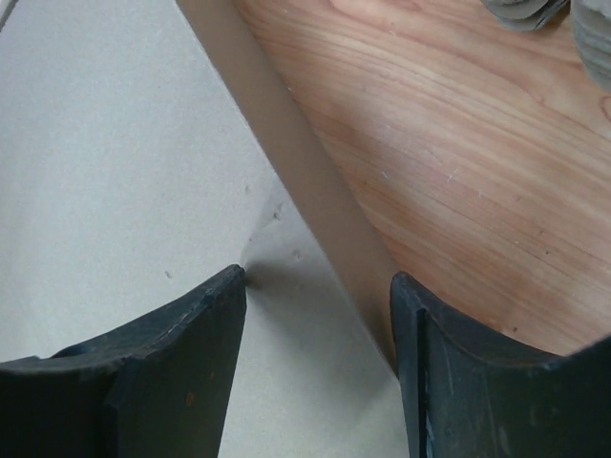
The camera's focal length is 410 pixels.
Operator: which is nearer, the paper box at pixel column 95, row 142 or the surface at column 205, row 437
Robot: the surface at column 205, row 437
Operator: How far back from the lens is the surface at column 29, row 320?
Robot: around 23.2cm
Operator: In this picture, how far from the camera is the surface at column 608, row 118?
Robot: around 13.9cm
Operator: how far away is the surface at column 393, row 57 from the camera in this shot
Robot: around 17.4cm
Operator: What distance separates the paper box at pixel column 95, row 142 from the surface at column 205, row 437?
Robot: around 13.4cm
